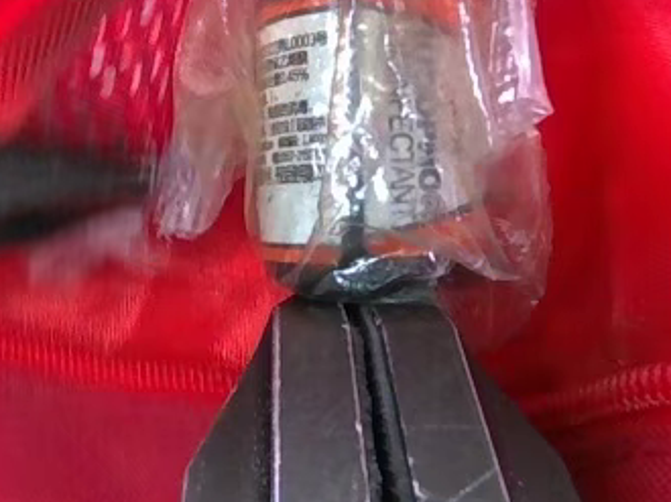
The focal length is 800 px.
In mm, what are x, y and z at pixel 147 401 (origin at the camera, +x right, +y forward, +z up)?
(-26, 107, -21)

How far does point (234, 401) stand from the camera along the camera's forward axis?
0.226ft

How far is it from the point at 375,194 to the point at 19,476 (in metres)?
0.064

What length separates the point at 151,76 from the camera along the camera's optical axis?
4.54 inches

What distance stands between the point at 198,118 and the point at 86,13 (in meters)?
0.021

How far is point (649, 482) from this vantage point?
2.98 inches

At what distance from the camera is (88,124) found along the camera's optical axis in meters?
0.116

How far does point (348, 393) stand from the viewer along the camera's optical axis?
0.068 metres

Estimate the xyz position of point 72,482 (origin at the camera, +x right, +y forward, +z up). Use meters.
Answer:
(-0.036, 0.105, -0.032)

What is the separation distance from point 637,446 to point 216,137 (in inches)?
2.44

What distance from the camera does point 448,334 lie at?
0.077 metres

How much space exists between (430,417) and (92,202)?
2.57 inches

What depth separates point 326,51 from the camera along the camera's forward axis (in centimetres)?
8.5

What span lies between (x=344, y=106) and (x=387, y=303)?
2.1cm

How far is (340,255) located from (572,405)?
30mm

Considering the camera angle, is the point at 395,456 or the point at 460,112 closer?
the point at 395,456

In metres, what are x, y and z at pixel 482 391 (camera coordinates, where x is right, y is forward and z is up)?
(0.013, 0.070, -0.012)

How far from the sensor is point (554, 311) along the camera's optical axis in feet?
0.292

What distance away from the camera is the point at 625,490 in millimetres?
77

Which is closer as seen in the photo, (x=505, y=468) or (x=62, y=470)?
(x=505, y=468)

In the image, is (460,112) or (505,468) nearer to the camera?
(505,468)
